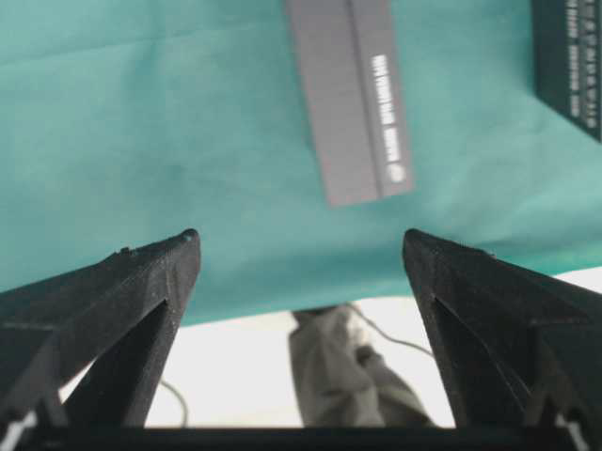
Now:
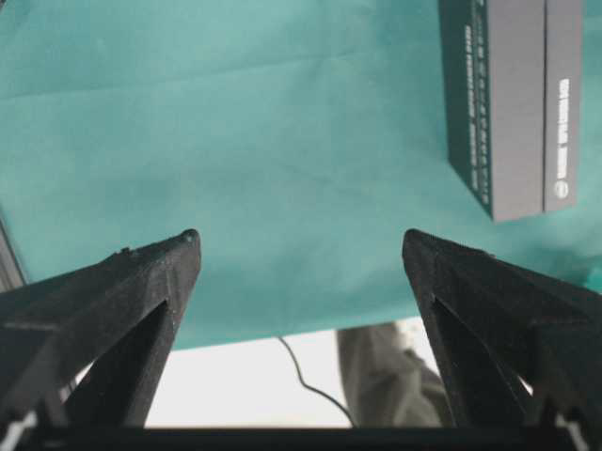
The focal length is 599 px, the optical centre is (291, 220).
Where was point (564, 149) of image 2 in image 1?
[393, 130]
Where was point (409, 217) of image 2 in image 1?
[280, 205]
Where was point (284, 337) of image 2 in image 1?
hidden
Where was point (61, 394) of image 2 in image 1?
on the gripper
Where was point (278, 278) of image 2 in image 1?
hidden
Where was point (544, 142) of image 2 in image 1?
[368, 123]
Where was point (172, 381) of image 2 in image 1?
hidden
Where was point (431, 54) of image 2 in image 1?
[276, 33]
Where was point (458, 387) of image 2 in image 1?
on the gripper
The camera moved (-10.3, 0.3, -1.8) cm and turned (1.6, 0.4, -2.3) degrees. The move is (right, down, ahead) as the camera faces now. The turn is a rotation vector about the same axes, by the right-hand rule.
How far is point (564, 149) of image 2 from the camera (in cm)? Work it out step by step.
In image 1: (393, 130)
Lens distortion: small
Without the rotation = (393, 130) rotated by (-1.6, -0.4, 2.3) degrees = (392, 151)
Shift in x = 392 − 564 = -172 px
Pixels from centre = 392 − 291 = 101 px
Depth = (focal length × move right − pixels from centre × move ahead) ÷ shift = (599 × (-10.3) − 101 × (-1.8)) ÷ (-172) = (-6169.7 − (-181.8)) ÷ (-172) = -5987.9 ÷ (-172) = 34.8 cm
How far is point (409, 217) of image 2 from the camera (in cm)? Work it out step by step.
In image 1: (280, 205)
Lens distortion: small
Without the rotation = (280, 205) rotated by (-1.6, -0.4, 2.3) degrees = (276, 221)
Shift in x = 276 − 409 = -133 px
Pixels from centre = 276 − 291 = -15 px
Depth = (focal length × move right − pixels from centre × move ahead) ÷ shift = (599 × (-10.3) − (-15) × (-1.8)) ÷ (-133) = (-6169.7 − 27) ÷ (-133) = -6196.7 ÷ (-133) = 46.6 cm
